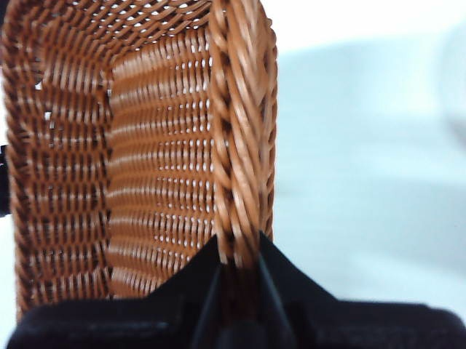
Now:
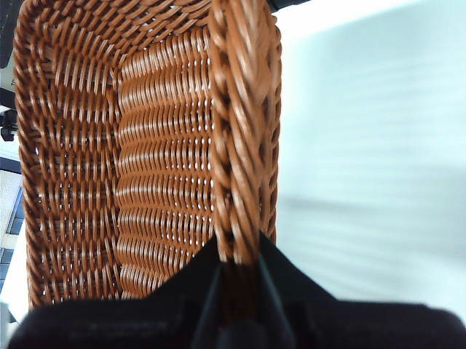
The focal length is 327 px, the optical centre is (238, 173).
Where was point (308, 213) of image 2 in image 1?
hidden
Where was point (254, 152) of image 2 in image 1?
moved
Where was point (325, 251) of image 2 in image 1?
hidden
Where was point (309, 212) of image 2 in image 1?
hidden
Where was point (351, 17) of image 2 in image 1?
out of view
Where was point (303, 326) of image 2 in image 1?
on the gripper
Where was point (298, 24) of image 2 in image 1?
out of view
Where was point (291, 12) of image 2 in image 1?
out of view
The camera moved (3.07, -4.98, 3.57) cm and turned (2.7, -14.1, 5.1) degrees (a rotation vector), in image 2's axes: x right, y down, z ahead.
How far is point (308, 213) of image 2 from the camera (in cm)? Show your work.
Same point in image 1: hidden, so can't triangulate
Estimated depth ≈ 31.9 cm
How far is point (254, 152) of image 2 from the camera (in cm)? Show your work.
Same point in image 1: it moved, so can't triangulate
Estimated depth ≈ 10.4 cm
